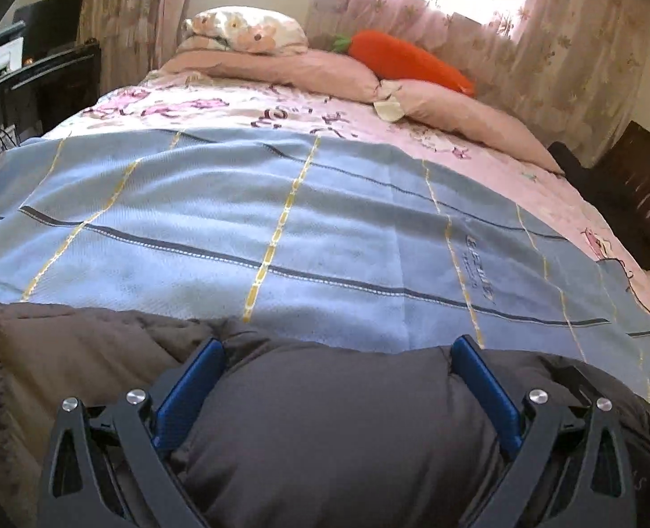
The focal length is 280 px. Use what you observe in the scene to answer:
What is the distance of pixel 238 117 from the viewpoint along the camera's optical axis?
35.5 cm

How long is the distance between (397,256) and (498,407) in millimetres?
148

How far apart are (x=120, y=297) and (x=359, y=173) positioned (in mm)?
255

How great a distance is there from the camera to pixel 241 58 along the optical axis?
568 mm

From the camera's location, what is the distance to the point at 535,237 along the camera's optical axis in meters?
0.293

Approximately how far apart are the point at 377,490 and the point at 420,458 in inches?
0.75

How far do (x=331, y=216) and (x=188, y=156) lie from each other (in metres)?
0.150

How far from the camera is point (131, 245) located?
0.502ft

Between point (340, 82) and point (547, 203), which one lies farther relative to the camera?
point (340, 82)

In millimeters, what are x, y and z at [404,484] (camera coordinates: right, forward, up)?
(26, 67, -74)

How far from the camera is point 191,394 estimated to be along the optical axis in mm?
83

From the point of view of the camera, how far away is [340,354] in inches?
4.58

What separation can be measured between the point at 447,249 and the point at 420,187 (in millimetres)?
109

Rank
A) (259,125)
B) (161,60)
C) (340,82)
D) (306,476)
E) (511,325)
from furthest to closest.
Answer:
(161,60) → (340,82) → (259,125) → (511,325) → (306,476)

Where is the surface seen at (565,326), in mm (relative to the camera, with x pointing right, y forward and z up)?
(240, 193, -63)

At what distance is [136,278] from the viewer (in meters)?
0.136

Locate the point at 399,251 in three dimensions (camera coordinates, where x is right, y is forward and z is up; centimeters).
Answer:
(5.8, 21.1, 0.9)

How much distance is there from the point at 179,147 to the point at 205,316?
205 mm

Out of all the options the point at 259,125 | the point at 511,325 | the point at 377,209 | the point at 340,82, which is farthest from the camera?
the point at 340,82

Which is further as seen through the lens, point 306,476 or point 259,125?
point 259,125

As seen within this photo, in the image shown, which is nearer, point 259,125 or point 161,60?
point 259,125

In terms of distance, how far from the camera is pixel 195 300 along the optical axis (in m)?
0.137

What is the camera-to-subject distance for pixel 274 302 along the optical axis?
151mm
